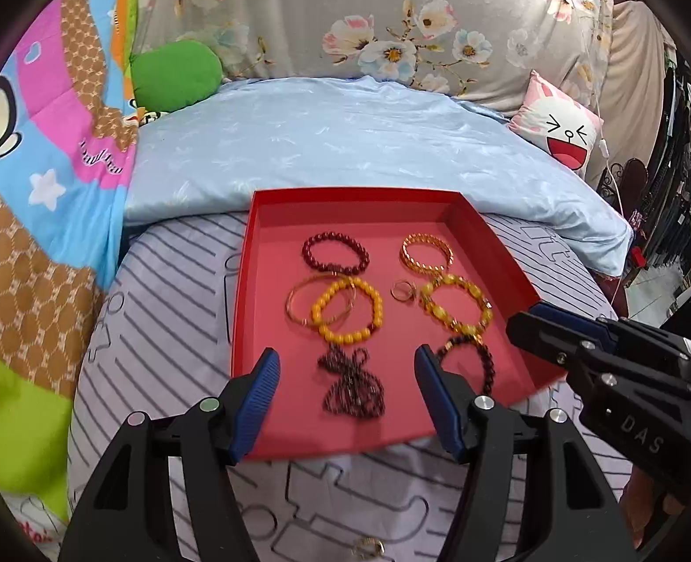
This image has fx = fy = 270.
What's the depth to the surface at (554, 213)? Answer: It's roughly 36.6cm from the lens.
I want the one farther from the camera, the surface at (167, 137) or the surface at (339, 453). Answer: The surface at (167, 137), by depth.
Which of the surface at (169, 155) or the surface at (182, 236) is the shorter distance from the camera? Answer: The surface at (182, 236).
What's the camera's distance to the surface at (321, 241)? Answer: The camera is 28.1cm from the surface at (321, 241).
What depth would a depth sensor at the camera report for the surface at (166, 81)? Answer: It's roughly 49.3cm from the lens.
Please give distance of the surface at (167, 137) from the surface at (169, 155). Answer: I get 12.6cm.
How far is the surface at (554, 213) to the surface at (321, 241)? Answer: That's roughly 41.4cm.
